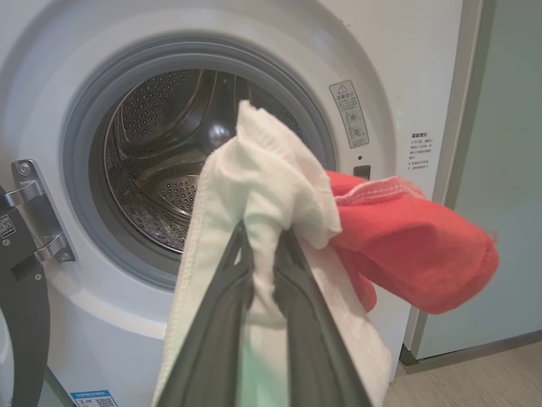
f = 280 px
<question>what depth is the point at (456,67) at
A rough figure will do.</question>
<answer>311 mm</answer>
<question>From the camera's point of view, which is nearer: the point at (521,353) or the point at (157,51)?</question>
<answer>the point at (157,51)</answer>
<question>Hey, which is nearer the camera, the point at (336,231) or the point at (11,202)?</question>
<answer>the point at (336,231)</answer>
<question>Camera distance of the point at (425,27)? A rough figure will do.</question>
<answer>281 mm</answer>
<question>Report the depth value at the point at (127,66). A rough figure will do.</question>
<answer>277 mm</answer>
